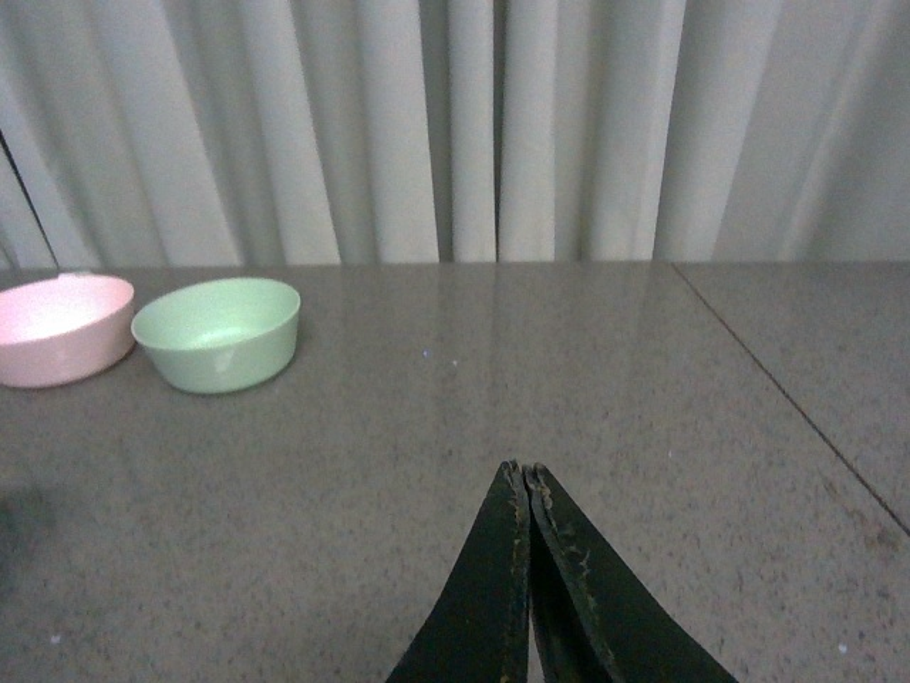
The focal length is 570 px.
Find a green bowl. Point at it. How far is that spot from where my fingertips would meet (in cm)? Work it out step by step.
Where the fingertips would meet: at (500, 475), depth ≈ 10.0 cm
Green bowl: at (216, 352), depth ≈ 36.8 cm
Ahead = object depth - fingertip depth = 36.8 - 10.0 = 26.8 cm
Right of the fingertips ≈ -16.4 cm
Down from the fingertips ≈ -2.0 cm
Straight-line distance = √(ahead² + right² + down²) = √(26.8² + (-16.4)² + (-2.0)²) = 31.5 cm
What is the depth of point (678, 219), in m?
0.616
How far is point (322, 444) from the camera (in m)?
0.351
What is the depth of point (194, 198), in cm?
58.1
